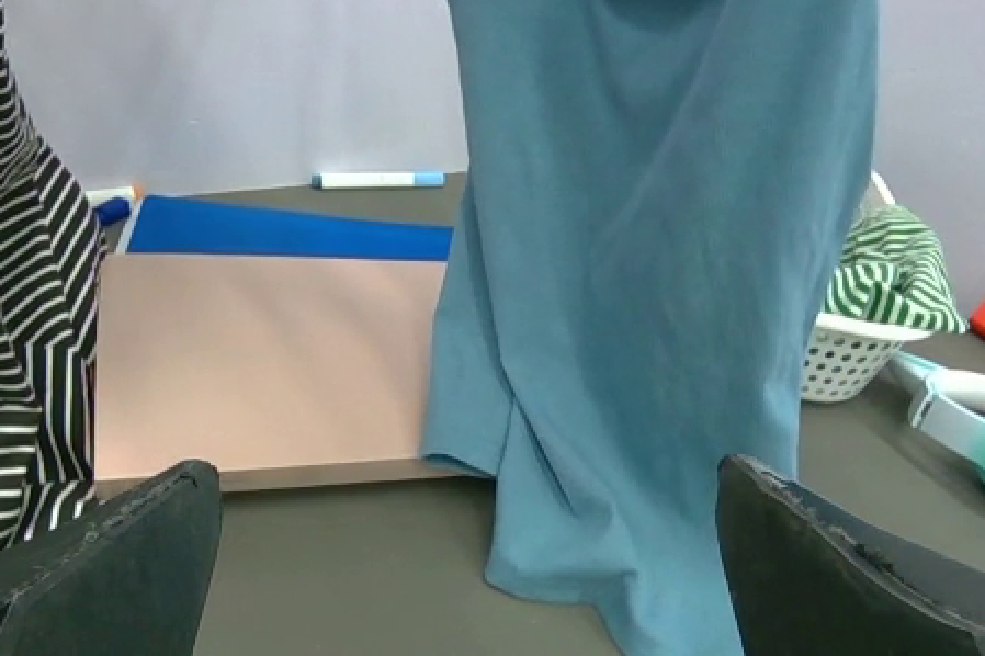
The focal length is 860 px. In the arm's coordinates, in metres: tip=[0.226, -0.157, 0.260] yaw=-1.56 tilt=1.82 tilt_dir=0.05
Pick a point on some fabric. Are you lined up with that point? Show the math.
Fabric: at (670, 69)
Going straight down, the gripper lands: below the picture
Offset right in the picture ~ 0.084 m
Offset up in the picture ~ 0.254 m
Picture right, in the arm's axes = (cos(yaw), sin(yaw)) = (cos(-1.56), sin(-1.56)) = (0.011, -1.000)
Picture up, in the arm's axes = (-sin(yaw), cos(yaw)) = (1.000, 0.011)
Move = offset right * picture right + offset up * picture up = 0.084 * (0.011, -1.000) + 0.254 * (1.000, 0.011) = (0.255, -0.081) m
Goal = tip + move = (0.226, -0.157) + (0.255, -0.081) = (0.481, -0.238) m
Distance to move = sqrt(0.255**2 + (-0.081)**2) = 0.268 m
Lined up (within 0.02 m)? 0.268 >= 0.02, so no
